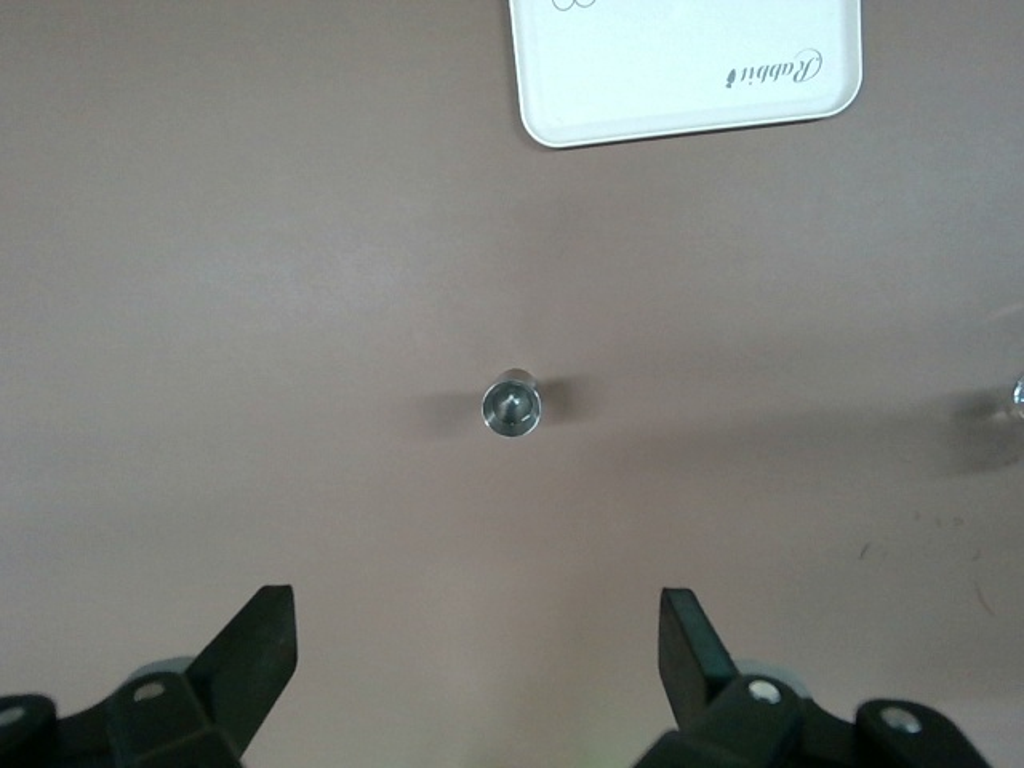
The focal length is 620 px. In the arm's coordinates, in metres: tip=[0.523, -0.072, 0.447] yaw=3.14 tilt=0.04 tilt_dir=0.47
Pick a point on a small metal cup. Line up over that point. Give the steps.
Small metal cup: at (509, 407)
Going straight down, the gripper lands at: (520, 422)
Gap right in the picture ≈ -0.008 m
Gap up in the picture ≈ 0.013 m
Picture right, in the arm's axes = (cos(yaw), sin(yaw)) = (cos(3.14), sin(3.14)) = (-1.000, 0.002)
Picture up, in the arm's axes = (-sin(yaw), cos(yaw)) = (-0.002, -1.000)
Move = gap right · picture right + gap up · picture up = -0.008 · (-1.000, 0.002) + 0.013 · (-0.002, -1.000) = (0.008, -0.013) m
Target = tip + move = (0.523, -0.072) + (0.008, -0.013) = (0.531, -0.085) m
Length of the move = √(0.008² + (-0.013)²) = 0.015 m
Lined up before moving (within 0.02 m)? 0.015 < 0.02, so yes
